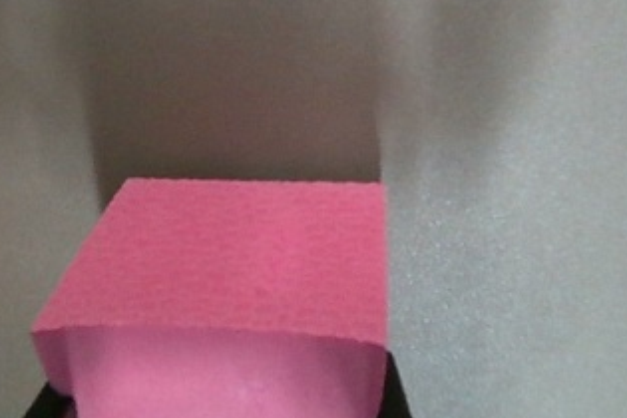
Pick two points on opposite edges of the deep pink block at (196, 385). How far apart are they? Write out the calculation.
True size ≈ 5.6 cm
Edge pixels: (54, 385), (381, 385)
Apparent size = 381 - 54 = 327 px
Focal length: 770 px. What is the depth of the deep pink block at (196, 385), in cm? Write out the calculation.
Distance = focal length * true size / apparent size = 770 * 5.6 / 327 = 13.2 cm
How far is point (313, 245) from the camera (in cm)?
14.8
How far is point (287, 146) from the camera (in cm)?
18.2
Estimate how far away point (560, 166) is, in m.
0.176
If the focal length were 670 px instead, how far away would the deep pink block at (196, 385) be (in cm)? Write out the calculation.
Distance = focal length * true size / apparent size = 670 * 5.6 / 327 = 11.5 cm
